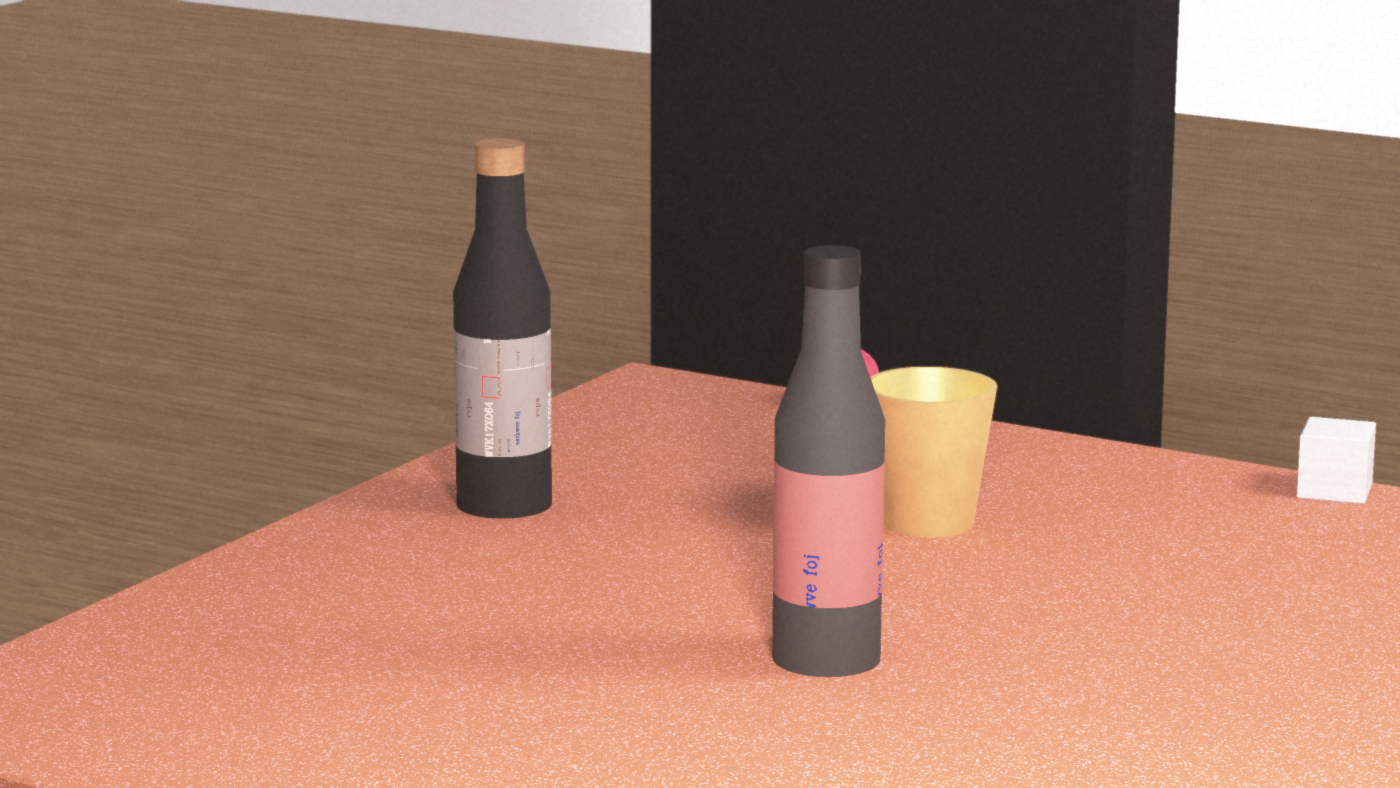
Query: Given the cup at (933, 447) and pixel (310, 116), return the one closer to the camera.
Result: The cup at (933, 447) is closer to the camera.
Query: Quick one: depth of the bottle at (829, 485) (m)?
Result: Approximately 1.85 m.
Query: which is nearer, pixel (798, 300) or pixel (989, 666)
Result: The closer one is pixel (989, 666).
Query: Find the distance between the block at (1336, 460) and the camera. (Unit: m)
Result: Close to 2.18 m.
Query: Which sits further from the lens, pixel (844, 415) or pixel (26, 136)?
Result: That's pixel (26, 136).
